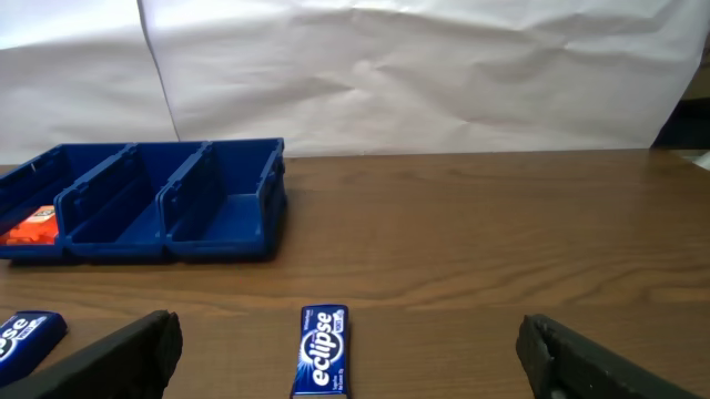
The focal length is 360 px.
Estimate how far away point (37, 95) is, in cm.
55.5
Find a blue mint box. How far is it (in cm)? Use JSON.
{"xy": [322, 372], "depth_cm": 24.5}
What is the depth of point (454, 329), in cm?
30.0
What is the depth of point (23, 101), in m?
0.559
